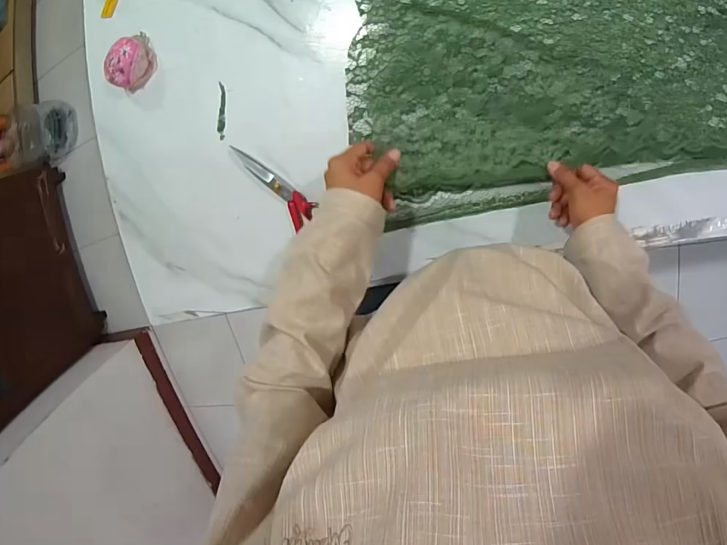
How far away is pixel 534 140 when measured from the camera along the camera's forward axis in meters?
0.476

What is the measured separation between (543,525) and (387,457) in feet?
0.266

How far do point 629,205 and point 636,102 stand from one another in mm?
136

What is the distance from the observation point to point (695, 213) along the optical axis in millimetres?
467

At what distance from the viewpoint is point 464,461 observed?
0.192 m

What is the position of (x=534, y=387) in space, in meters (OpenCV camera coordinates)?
(0.088, 0.060, 0.213)

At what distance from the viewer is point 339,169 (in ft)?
1.505

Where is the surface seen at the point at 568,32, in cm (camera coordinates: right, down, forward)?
(22.7, -29.3, 43.1)

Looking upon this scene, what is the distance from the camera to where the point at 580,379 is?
0.210m

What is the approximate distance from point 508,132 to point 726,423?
387 millimetres

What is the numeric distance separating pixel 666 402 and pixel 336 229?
0.319 metres

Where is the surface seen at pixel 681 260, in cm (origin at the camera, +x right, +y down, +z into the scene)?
(100.3, -5.6, 115.5)

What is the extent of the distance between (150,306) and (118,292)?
1213 mm

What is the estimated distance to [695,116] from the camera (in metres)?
0.423

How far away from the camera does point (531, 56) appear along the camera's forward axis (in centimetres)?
45.0

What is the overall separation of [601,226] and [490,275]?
13.6 cm

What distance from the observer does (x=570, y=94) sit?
1.499ft

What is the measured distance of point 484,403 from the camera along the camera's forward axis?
0.705 ft
